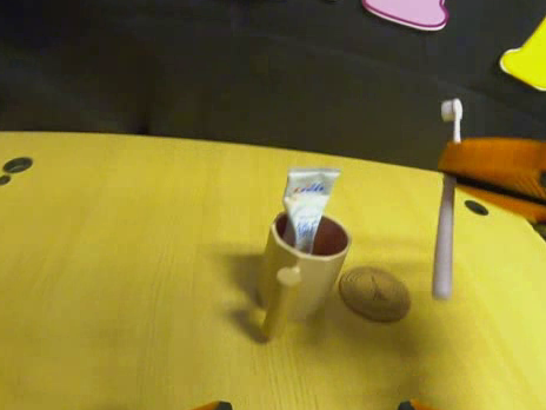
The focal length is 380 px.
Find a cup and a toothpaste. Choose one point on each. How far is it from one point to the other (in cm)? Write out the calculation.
Cup: pixel (317, 265), depth ≈ 32.6 cm
Toothpaste: pixel (311, 183), depth ≈ 31.6 cm
Offset in the image plane ≈ 8.0 cm
Depth offset = 32.6 − 31.6 = 1.0 cm
Straight-line distance = √(offset in the image plane² + depth offset²) = √(8.0² + 1.0²) = 8.1 cm
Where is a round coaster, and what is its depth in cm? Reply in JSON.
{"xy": [374, 291], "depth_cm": 44.9}
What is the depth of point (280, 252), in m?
0.33
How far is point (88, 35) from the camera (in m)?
0.40
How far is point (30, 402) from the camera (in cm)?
21.7
